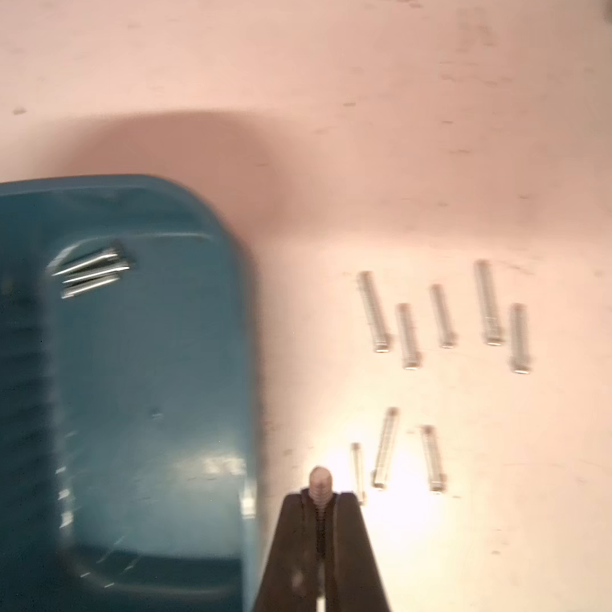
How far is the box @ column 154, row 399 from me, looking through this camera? ~242 mm
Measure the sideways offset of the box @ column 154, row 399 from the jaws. 114 mm left
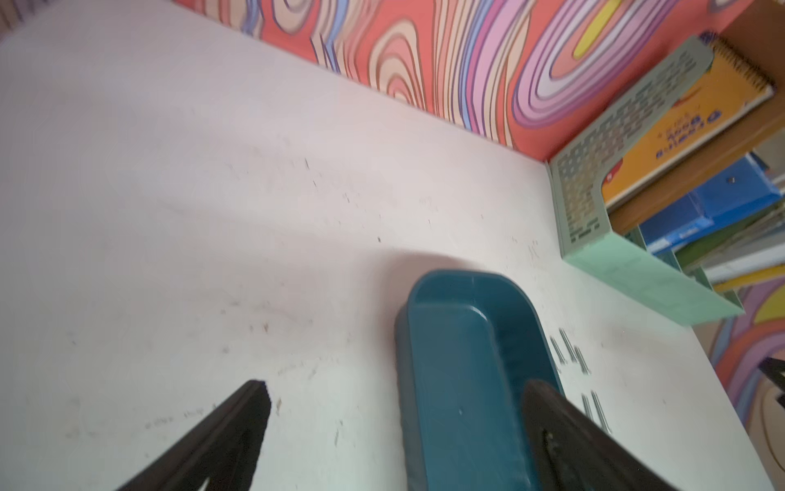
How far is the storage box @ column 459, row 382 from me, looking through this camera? ~301 mm
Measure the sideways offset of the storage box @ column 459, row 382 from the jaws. 73 mm right
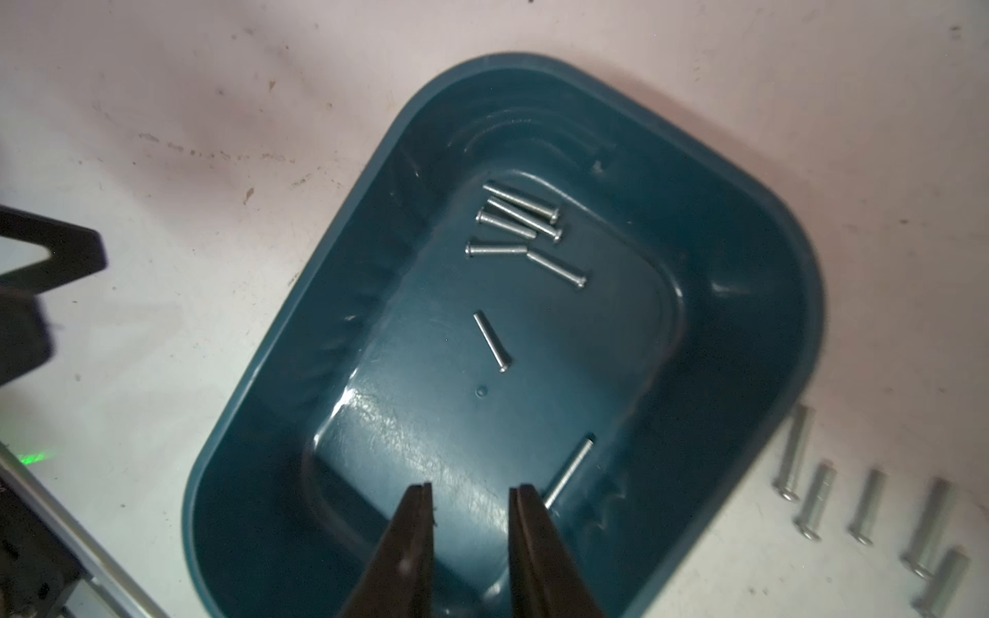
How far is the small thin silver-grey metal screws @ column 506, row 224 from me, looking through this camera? ~184 mm
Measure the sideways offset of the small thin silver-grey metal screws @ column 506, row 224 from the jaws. 11 mm right
